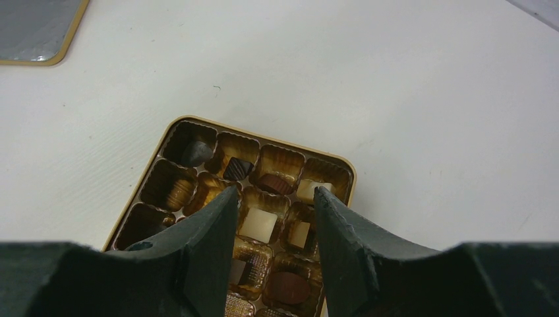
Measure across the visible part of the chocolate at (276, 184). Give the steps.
Actual span ≈ 3.3 cm
Edges: (259, 179), (292, 190)
Span in pixels = √((292 - 259)² + (190 - 179)²) = 35 px
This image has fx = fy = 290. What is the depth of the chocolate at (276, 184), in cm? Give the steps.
Depth = focal length × actual span / span in pixels = 290 × 3.3 / 35 = 27.3 cm
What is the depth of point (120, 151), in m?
0.324
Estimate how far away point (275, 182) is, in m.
0.268
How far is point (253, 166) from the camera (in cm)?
27.9
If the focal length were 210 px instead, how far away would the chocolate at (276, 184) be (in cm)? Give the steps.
Depth = focal length × actual span / span in pixels = 210 × 3.3 / 35 = 19.8 cm
